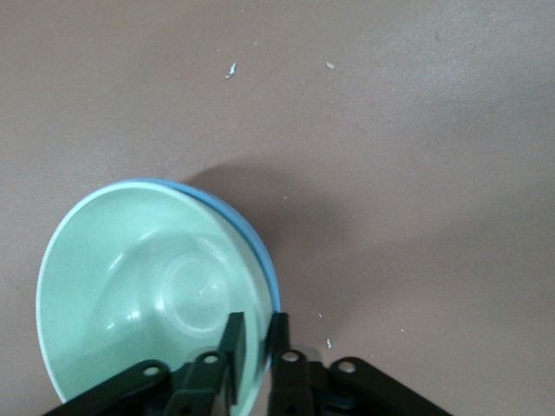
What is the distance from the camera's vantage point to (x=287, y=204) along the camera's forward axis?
0.679 feet

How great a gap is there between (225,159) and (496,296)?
0.601 feet

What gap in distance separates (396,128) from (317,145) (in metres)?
0.046

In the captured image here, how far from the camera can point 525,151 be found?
184 millimetres

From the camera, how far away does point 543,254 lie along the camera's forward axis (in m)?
0.191

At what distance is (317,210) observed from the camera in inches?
8.07

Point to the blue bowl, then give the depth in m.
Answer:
[261,261], 0.162 m

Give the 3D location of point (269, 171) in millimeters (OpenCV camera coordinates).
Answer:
(-6, -23, 205)

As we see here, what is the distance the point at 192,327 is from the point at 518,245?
0.198 meters

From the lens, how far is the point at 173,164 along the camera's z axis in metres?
0.213

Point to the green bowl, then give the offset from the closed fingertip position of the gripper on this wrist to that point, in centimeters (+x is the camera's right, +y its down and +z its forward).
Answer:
(148,287), offset (-6.8, -1.3, 3.8)

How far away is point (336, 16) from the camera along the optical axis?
0.608ft

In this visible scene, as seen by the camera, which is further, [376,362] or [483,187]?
[376,362]

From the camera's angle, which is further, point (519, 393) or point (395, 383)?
point (519, 393)

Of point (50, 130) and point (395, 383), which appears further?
point (50, 130)

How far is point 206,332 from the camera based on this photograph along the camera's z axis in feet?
0.663

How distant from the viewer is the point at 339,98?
0.631ft

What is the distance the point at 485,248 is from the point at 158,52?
22.7 centimetres

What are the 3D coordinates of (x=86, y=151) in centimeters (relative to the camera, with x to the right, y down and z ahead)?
(-12.8, -3.8, 22.0)
